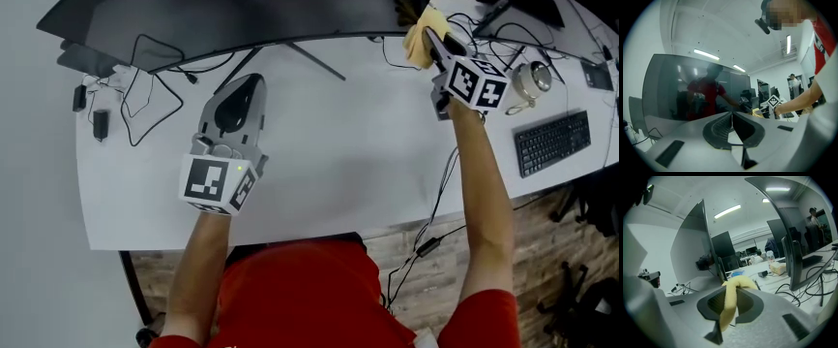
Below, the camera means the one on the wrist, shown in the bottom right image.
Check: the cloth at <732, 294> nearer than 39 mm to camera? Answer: No
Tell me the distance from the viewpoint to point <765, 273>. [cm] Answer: Point <765, 273> sits about 34.0 cm away.
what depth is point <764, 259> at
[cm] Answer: Roughly 284.2 cm from the viewpoint.
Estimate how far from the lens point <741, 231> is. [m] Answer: Around 2.910 m.
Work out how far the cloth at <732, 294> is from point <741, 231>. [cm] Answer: Around 348.1 cm, point to point.
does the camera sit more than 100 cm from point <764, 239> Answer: Yes
